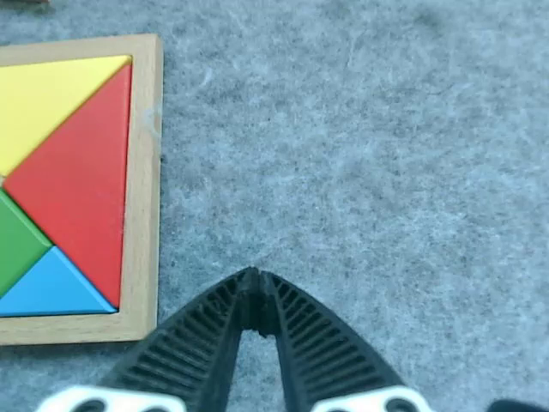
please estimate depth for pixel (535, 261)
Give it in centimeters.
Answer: 13 cm
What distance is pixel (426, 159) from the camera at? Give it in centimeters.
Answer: 14 cm
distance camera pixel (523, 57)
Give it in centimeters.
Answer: 15 cm
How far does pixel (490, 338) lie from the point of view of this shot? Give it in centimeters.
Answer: 13 cm
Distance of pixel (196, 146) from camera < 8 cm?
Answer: no
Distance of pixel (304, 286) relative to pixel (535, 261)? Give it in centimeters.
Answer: 8 cm
